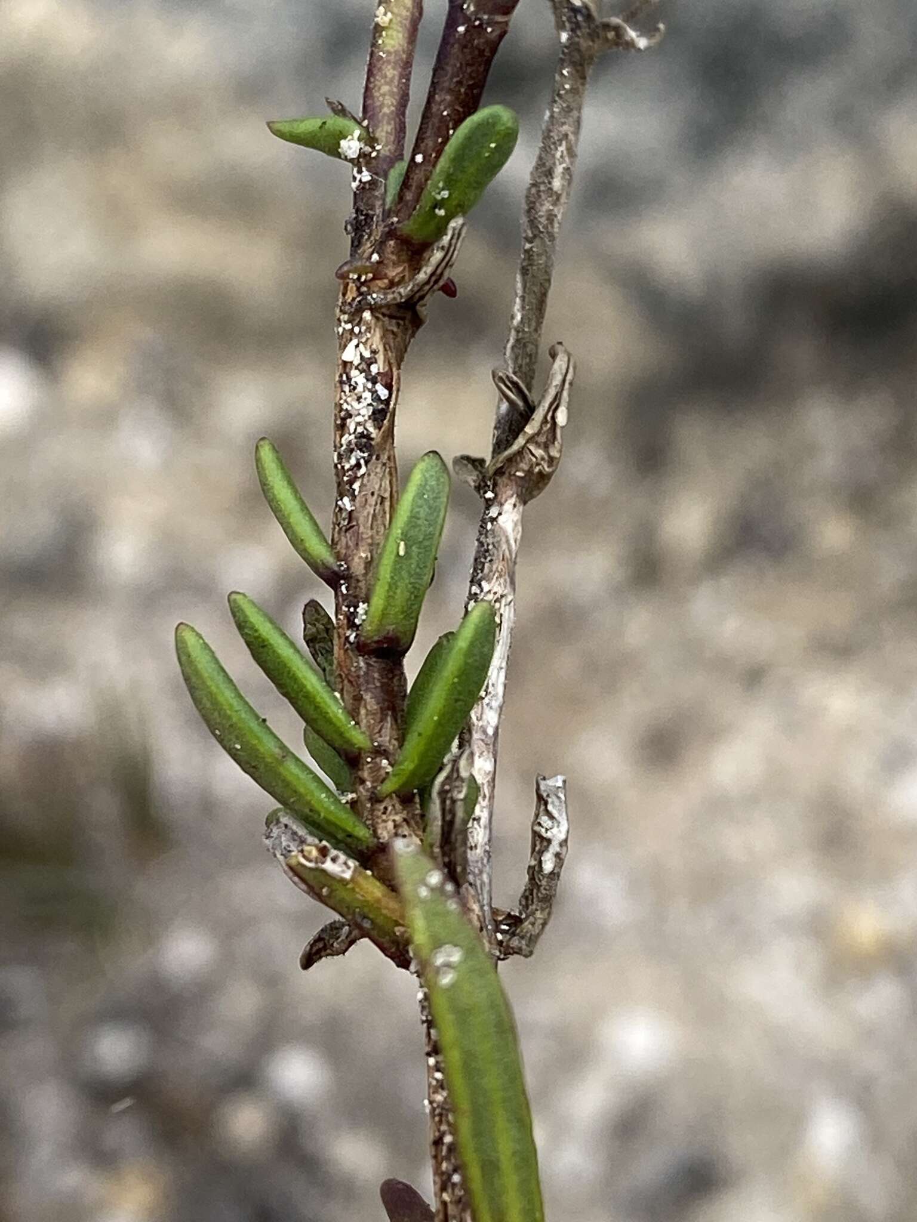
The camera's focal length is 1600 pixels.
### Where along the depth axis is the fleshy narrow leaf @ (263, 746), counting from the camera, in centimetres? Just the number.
8.4

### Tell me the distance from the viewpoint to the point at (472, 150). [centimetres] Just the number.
8.0

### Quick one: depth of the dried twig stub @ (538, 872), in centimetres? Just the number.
8.9

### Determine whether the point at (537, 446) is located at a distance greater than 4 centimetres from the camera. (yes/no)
Yes

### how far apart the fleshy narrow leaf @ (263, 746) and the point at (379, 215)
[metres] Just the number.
0.029

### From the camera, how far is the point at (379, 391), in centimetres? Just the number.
8.6

